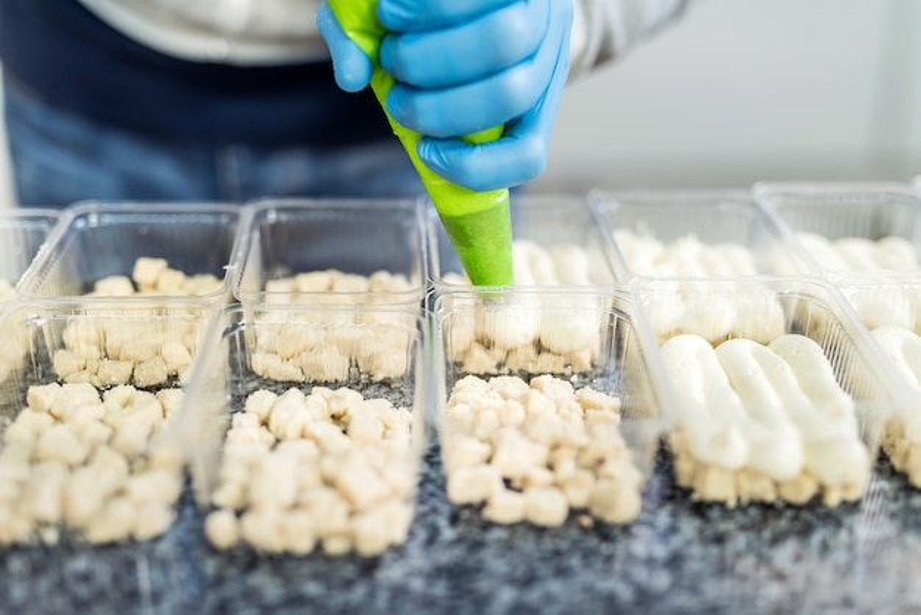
The piping bag tip: how wide?
Answer: Roughly 1.2 inches
I want to know how far the piping bag tip is from the camera.
Answer: Roughly 33.1 inches
